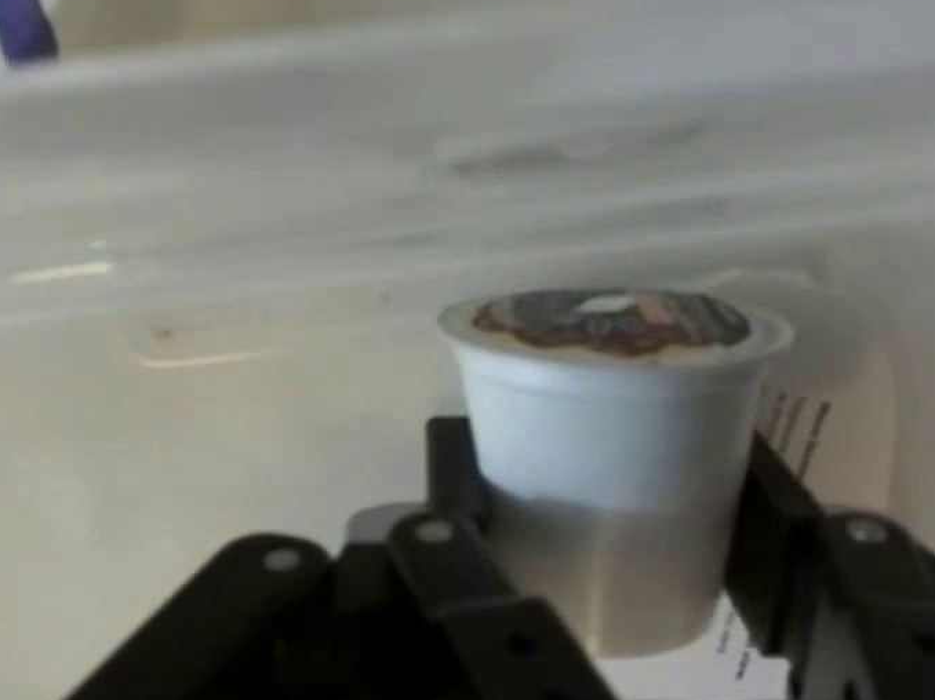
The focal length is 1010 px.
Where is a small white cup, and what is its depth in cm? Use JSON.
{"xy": [614, 441], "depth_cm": 13.7}
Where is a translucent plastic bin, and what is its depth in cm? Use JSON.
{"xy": [282, 95], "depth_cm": 18.5}
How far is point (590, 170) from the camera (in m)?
0.190
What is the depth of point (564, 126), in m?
0.189
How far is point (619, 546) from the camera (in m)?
0.142
